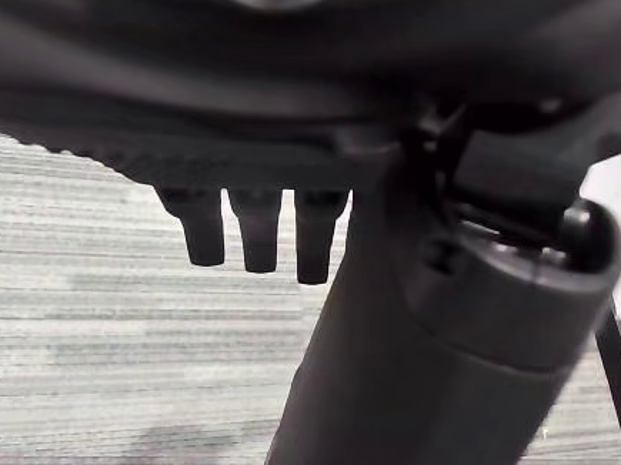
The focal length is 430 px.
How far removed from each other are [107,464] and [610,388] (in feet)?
2.832

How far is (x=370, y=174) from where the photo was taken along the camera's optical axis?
0.211ft

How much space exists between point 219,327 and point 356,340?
596mm

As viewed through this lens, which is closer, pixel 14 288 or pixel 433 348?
pixel 433 348

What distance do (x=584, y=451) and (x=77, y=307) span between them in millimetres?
847

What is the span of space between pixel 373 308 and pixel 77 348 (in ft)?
2.012

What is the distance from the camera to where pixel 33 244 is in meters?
0.624

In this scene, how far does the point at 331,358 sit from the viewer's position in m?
0.073

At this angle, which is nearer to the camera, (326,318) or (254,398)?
(326,318)

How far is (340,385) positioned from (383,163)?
0.123 feet

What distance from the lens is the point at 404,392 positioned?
62mm

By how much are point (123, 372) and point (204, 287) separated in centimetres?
16.6

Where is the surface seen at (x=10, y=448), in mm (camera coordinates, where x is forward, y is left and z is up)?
(491, 356, -257)

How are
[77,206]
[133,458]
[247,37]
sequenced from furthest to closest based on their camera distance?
1. [77,206]
2. [133,458]
3. [247,37]

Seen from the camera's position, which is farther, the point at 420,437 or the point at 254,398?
the point at 254,398

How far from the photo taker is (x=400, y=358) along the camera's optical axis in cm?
6.1

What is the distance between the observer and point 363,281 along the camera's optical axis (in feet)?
0.221

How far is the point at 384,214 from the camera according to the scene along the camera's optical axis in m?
0.063

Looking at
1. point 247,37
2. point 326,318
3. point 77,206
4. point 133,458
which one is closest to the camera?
point 247,37

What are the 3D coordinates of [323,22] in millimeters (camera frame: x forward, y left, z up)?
(46, -1, 21)

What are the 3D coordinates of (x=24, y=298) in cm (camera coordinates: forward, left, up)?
(58.2, 38.4, -9.1)

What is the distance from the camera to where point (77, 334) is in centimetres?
57.7

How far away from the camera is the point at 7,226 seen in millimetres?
627
